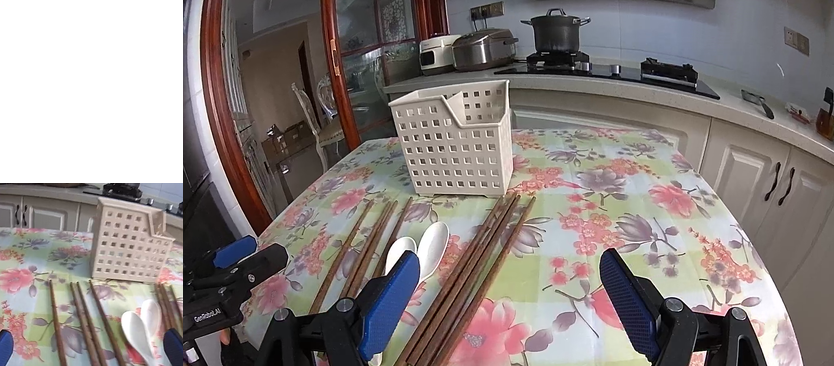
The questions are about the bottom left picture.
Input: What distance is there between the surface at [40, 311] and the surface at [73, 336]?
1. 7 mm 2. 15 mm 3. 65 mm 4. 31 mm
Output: 3
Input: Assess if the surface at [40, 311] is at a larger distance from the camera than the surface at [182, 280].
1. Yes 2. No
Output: 2
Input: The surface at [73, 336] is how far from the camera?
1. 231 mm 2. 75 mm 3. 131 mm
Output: 1
